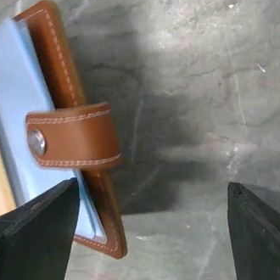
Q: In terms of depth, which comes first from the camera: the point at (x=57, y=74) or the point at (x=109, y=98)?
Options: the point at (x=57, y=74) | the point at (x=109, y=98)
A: the point at (x=57, y=74)
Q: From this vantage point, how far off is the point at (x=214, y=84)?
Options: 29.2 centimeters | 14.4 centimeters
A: 14.4 centimeters
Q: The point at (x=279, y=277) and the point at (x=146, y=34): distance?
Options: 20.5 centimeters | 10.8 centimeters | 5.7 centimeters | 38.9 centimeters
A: 10.8 centimeters
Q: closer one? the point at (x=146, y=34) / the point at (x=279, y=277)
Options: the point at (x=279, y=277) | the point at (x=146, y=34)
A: the point at (x=279, y=277)
